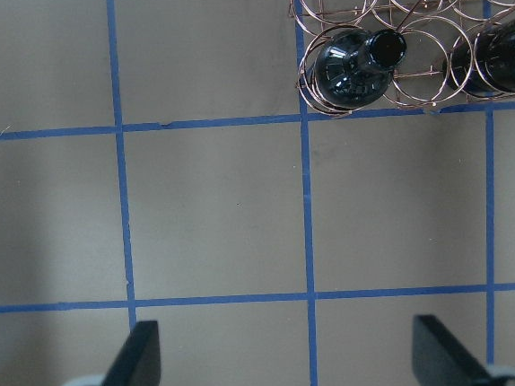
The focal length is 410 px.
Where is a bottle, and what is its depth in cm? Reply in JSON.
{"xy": [353, 70], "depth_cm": 34.7}
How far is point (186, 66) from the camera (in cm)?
54.1
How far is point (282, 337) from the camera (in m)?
0.566
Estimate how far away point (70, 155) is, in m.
0.555
